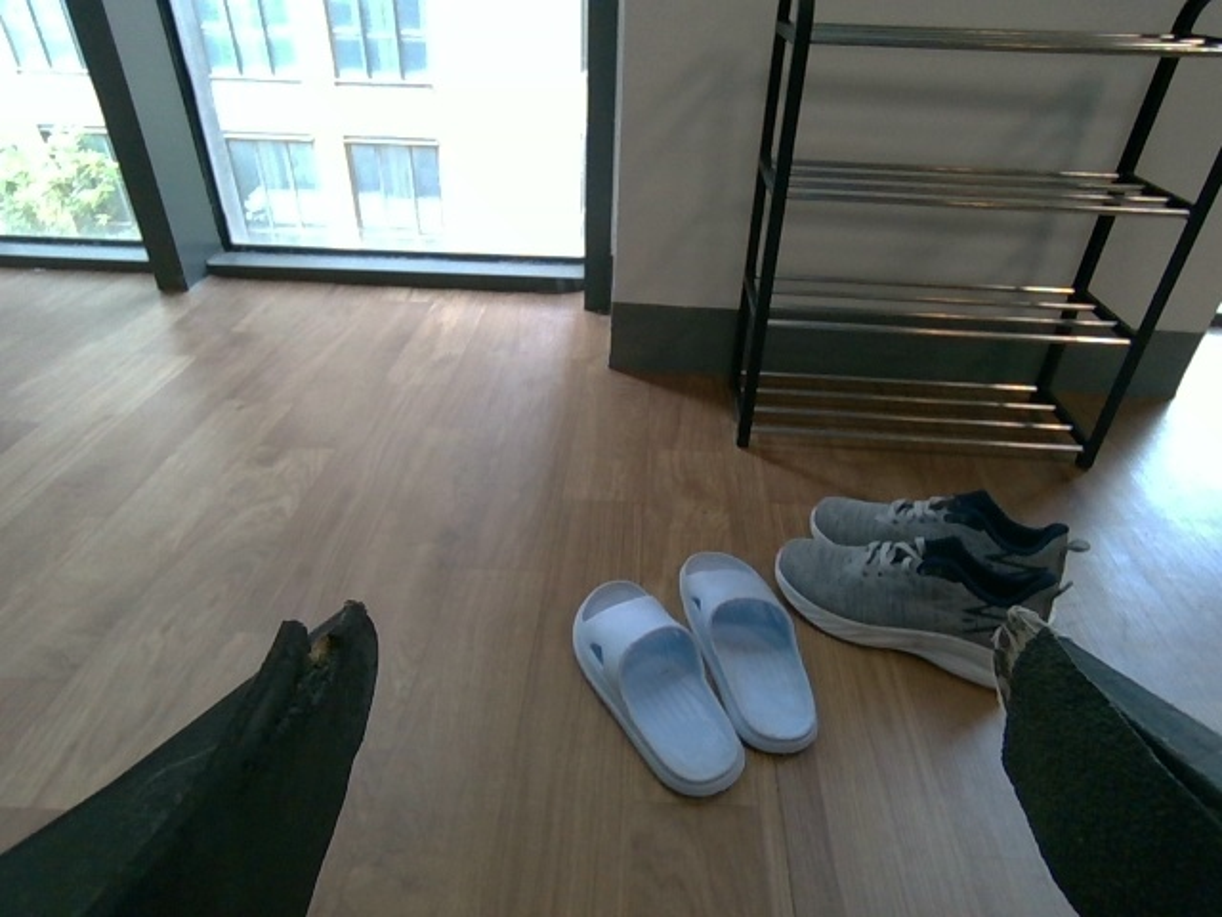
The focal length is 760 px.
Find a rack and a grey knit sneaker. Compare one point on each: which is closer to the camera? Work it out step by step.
Rack: pixel (1024, 415), depth ≈ 116.9 cm
Grey knit sneaker: pixel (923, 600), depth ≈ 72.2 cm
Depths: 72.2 < 116.9
Closer to the camera: grey knit sneaker
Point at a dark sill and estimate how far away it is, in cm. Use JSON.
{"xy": [451, 272], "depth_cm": 165.3}
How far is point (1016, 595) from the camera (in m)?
0.696
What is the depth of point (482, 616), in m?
0.780
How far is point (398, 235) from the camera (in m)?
1.896
